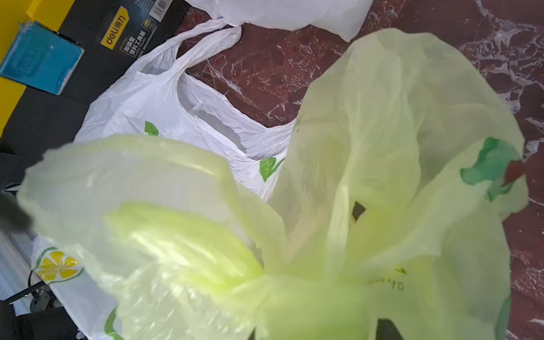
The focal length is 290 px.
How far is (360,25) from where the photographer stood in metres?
0.311

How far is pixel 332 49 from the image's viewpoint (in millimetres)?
352

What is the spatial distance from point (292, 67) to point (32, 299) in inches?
20.77

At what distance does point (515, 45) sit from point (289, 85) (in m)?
0.247

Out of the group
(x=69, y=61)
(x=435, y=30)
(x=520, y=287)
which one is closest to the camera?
(x=520, y=287)

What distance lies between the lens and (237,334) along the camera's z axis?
94 millimetres

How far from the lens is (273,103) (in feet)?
1.255

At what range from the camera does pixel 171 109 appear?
0.438m

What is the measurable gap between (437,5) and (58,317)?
23.26 inches

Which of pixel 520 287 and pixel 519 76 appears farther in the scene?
pixel 519 76

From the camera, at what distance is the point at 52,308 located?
461mm

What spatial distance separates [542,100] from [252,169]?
0.295 metres

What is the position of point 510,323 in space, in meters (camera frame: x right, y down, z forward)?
(0.206, 0.124, 0.224)

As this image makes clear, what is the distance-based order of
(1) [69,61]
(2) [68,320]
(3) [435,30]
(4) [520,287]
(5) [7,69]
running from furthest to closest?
1. (2) [68,320]
2. (1) [69,61]
3. (5) [7,69]
4. (3) [435,30]
5. (4) [520,287]

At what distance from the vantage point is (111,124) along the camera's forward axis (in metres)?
0.454

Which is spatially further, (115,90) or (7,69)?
(115,90)

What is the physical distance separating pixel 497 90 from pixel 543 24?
0.072 m

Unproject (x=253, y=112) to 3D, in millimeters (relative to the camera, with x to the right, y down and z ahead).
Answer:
(-21, -71, 396)

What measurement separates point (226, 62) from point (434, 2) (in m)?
0.276

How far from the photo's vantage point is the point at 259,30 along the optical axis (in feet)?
1.353

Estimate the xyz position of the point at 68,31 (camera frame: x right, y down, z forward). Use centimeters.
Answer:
(-23.4, -15.3, 39.5)

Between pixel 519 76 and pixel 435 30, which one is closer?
pixel 519 76

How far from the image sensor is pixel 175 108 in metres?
0.436
